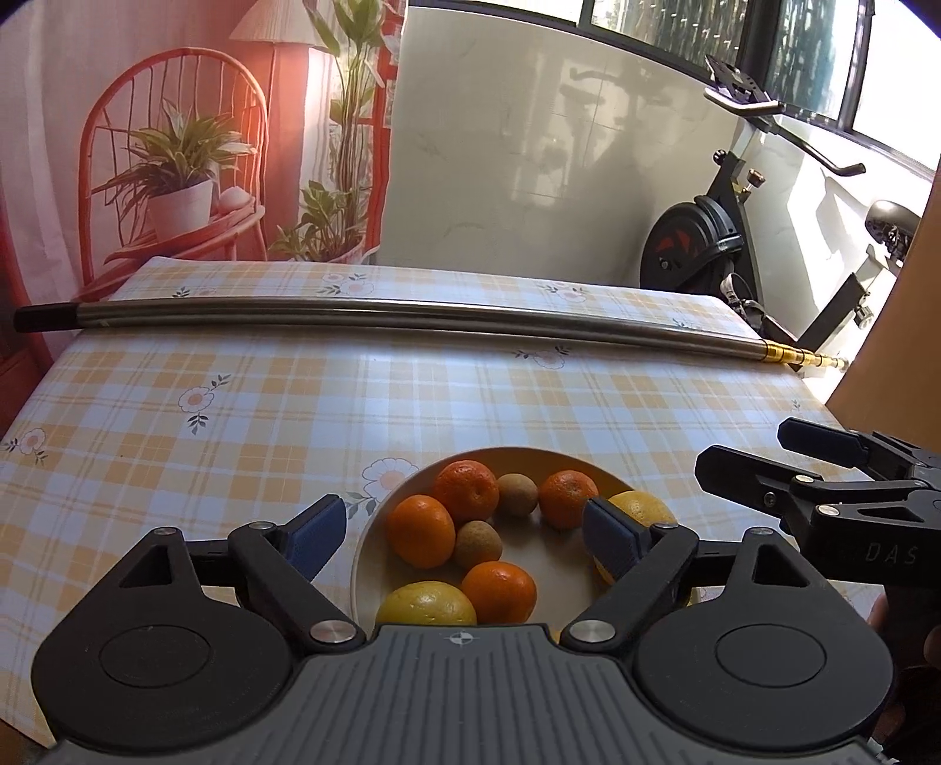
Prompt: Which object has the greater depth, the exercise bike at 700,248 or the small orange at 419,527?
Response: The exercise bike.

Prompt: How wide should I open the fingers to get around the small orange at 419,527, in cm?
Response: 3.9 centimetres.

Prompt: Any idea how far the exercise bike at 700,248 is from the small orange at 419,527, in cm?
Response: 129.5 centimetres.

